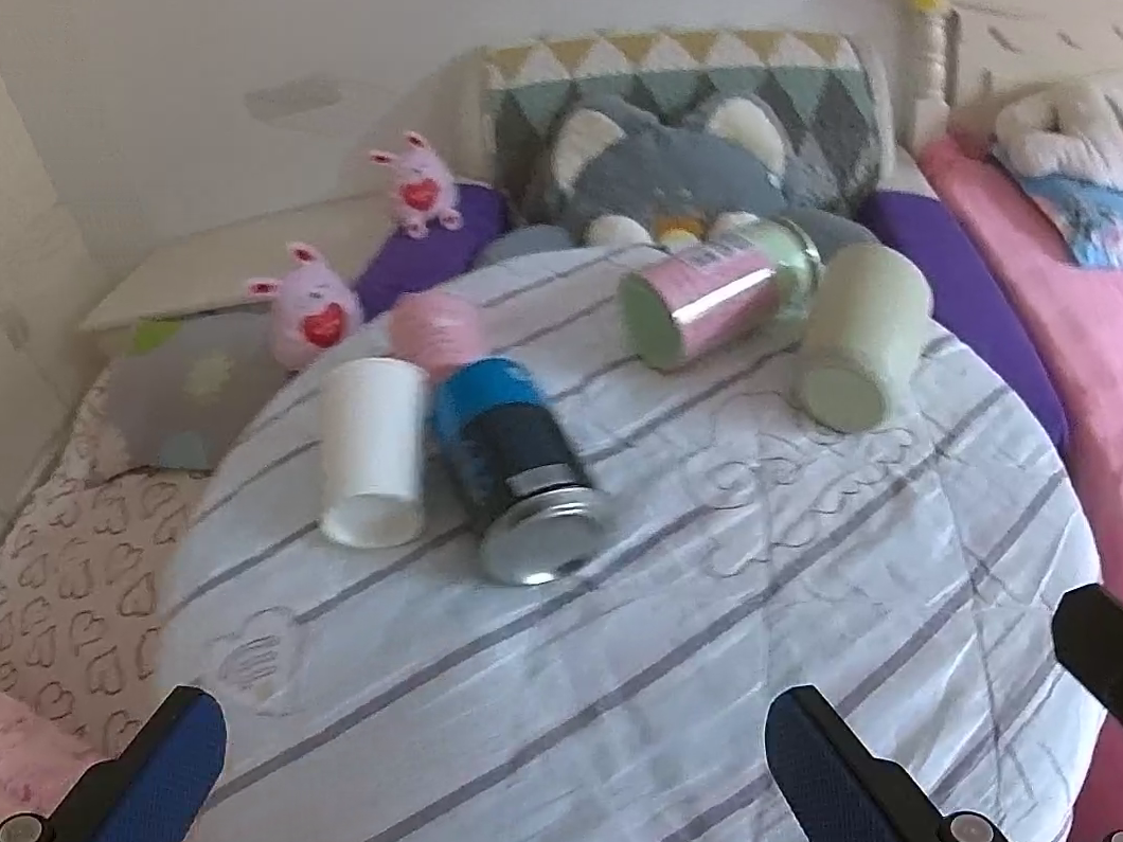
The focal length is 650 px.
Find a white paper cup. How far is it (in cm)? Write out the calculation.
Pixel: (371, 465)
Endpoints: (368, 549), (374, 357)
Size in pixels = sqrt((374 - 368)^2 + (549 - 357)^2) = 192 px
Real size ≈ 10.4 cm
Depth = focal length * real size / size in pixels = 650 * 10.4 / 192 = 35.2 cm
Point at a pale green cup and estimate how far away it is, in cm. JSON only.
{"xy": [861, 338], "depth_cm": 30.0}
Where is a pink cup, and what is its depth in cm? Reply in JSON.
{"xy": [438, 333], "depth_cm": 37.9}
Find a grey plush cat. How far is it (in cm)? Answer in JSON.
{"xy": [676, 168], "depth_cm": 82.1}
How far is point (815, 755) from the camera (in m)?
0.09
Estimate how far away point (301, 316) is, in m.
0.68
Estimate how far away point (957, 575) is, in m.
0.26
